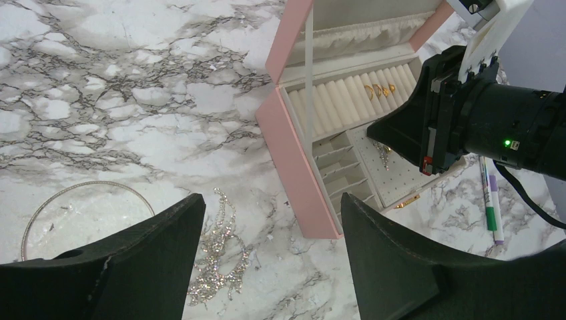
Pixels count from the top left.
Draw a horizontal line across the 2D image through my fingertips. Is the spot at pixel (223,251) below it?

Yes.

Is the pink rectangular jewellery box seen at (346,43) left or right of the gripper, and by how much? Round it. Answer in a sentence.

Measured sideways from the fingers, the position of the pink rectangular jewellery box is 7 centimeters to the right.

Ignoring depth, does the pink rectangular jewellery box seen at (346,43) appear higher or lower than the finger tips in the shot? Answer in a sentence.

In the shot, the pink rectangular jewellery box seen at (346,43) appears higher than the finger tips.

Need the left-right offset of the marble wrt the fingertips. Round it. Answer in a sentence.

The side-to-side move that centers the gripper on the marble is 16 centimeters to the left.

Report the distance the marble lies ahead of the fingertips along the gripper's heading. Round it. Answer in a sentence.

Moving straight along its axis, the tool tip reaches the level of the marble after 19 centimeters.

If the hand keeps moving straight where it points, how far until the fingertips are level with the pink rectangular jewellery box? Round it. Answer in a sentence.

The fingertips would draw even with the pink rectangular jewellery box after a forward move of 22 centimeters.

